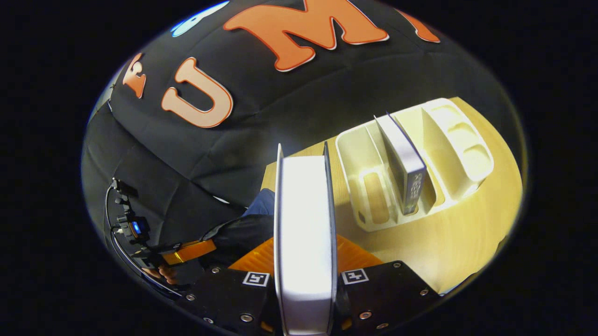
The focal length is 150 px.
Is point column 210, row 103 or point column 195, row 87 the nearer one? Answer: point column 195, row 87
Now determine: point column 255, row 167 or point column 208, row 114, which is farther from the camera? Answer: point column 255, row 167
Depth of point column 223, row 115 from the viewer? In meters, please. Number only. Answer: 0.441
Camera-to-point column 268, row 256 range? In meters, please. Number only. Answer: 0.093
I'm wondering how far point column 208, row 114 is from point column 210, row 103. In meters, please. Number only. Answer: 0.053
